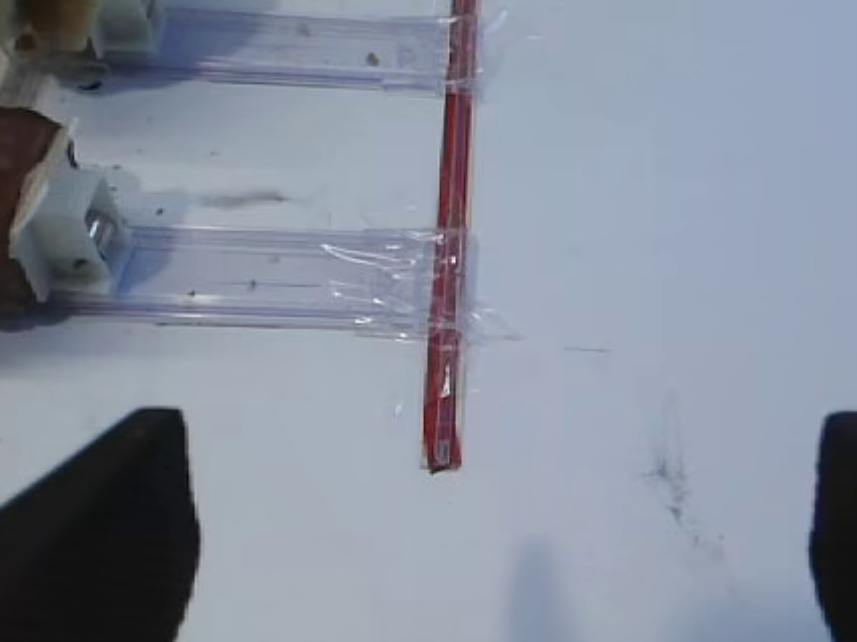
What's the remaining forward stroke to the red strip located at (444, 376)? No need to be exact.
7 in
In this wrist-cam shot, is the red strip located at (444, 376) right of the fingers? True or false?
false
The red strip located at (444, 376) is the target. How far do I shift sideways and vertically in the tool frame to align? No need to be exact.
1 in left, 4 in down
